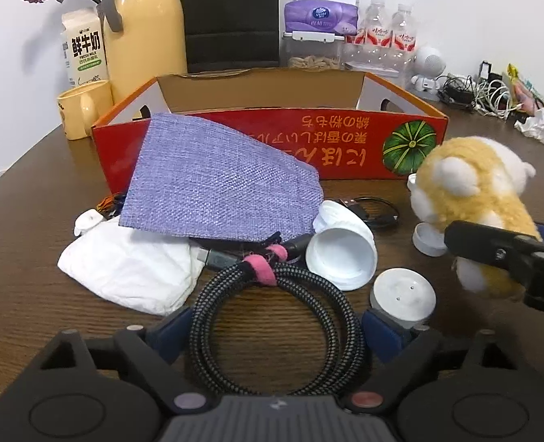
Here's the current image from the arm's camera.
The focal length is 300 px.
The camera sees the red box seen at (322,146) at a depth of 253 millimetres.
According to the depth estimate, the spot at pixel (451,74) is 598 millimetres from the camera.
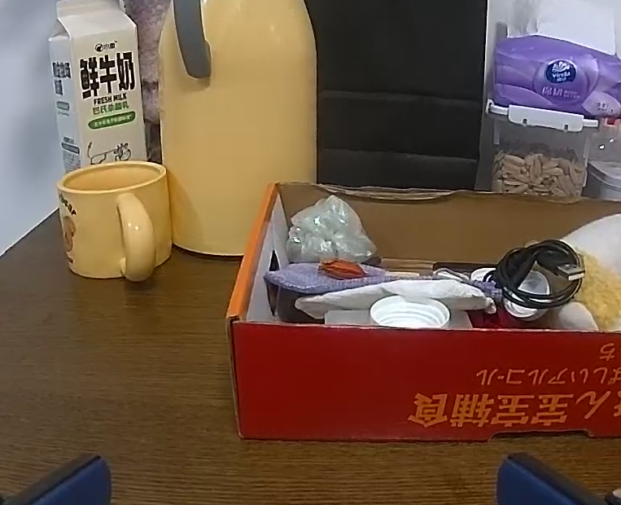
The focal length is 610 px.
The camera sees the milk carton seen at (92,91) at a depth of 553 millimetres.
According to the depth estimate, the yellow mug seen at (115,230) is 466 millimetres from the camera.
